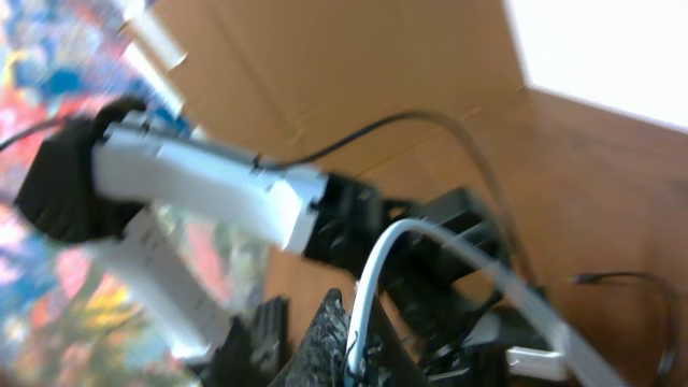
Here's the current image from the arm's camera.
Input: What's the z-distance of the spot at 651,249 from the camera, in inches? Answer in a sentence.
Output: Relative to the camera, the spot at 651,249 sits at a depth of 16.7 in.
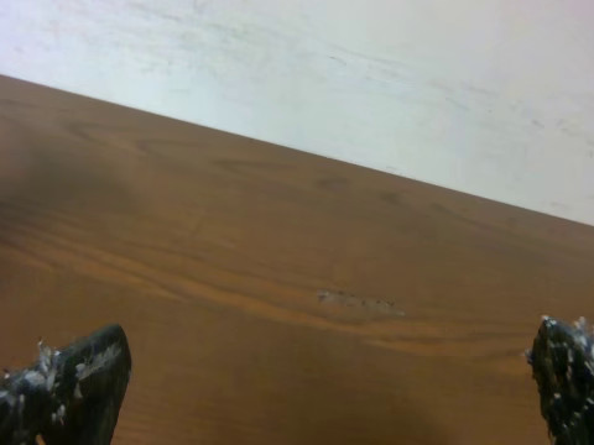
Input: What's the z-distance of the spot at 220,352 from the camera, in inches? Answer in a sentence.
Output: Relative to the camera, the spot at 220,352 sits at a depth of 11.2 in.
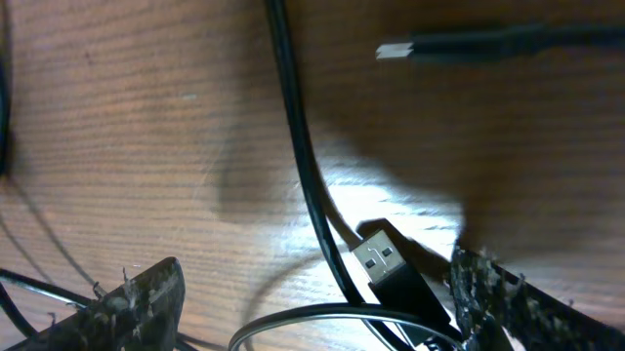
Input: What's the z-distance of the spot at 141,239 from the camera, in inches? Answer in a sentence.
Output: Relative to the camera, the spot at 141,239 sits at a depth of 5.2 in.
